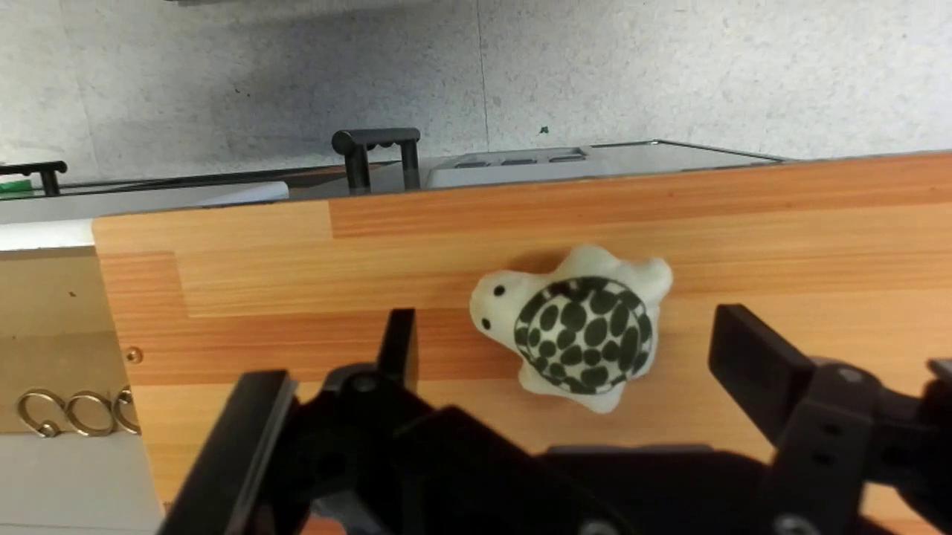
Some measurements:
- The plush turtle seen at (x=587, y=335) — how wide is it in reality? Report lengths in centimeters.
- 6.8cm
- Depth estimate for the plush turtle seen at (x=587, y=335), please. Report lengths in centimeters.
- 17.9cm
